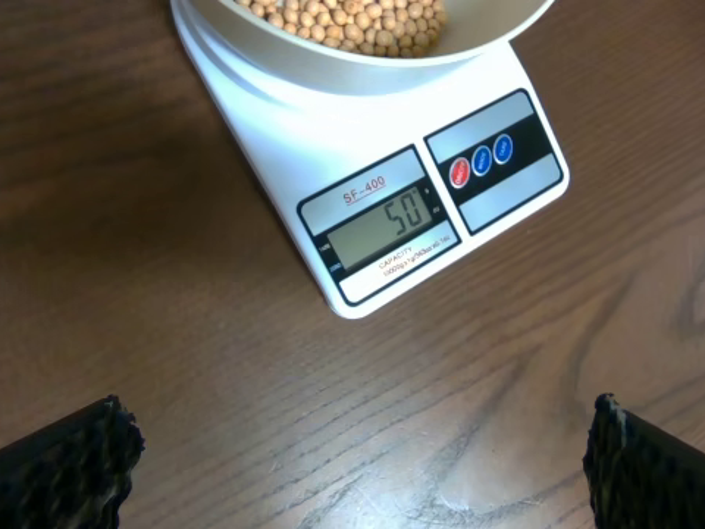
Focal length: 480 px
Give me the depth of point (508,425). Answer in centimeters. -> 24.9 cm
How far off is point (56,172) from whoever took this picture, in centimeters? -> 21.7 cm
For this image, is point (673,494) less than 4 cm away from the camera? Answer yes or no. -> no
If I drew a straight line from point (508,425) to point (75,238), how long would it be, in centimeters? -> 23.0 cm
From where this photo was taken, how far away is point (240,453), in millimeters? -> 220 mm
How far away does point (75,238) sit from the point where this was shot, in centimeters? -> 21.5 cm
